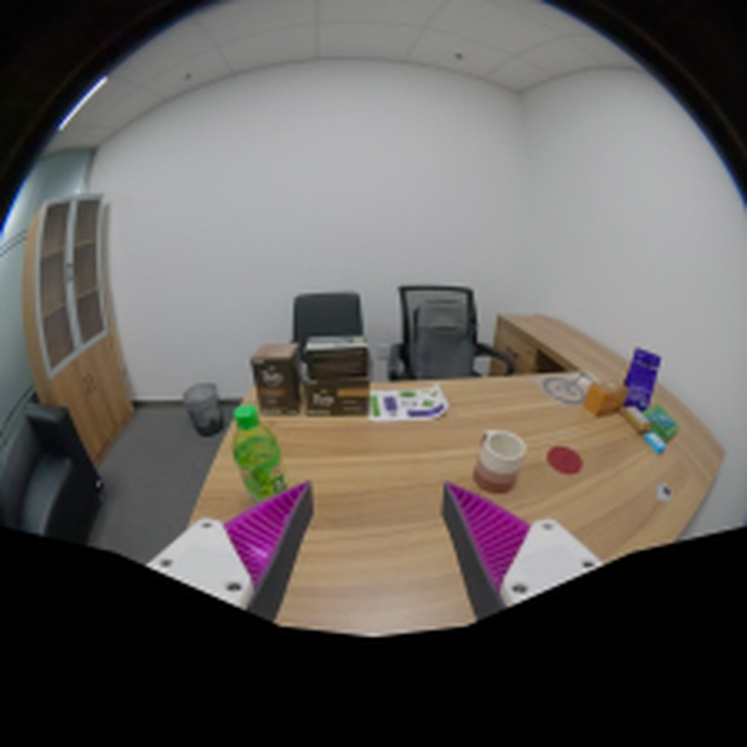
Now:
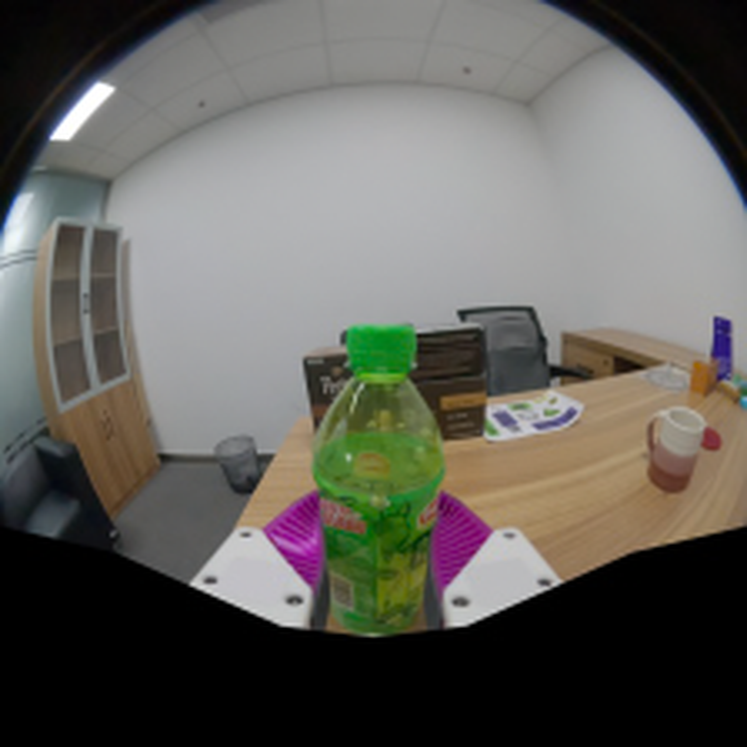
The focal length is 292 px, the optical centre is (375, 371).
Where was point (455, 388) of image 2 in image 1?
[347, 384]
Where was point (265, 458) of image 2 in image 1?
[225, 402]
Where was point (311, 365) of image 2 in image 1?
[256, 363]
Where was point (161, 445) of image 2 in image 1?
[134, 392]
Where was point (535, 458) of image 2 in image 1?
[394, 438]
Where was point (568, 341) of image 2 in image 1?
[501, 325]
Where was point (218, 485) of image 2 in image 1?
[185, 428]
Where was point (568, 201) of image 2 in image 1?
[535, 191]
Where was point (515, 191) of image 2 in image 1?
[480, 176]
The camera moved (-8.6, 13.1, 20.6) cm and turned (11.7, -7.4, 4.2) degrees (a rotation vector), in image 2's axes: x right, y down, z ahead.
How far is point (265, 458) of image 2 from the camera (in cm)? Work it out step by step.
In image 1: (225, 402)
Lens distortion: too large to triangulate
Depth ≈ 175.8 cm
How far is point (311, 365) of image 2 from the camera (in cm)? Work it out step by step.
In image 1: (256, 363)
Lens distortion: too large to triangulate
Depth ≈ 41.2 cm
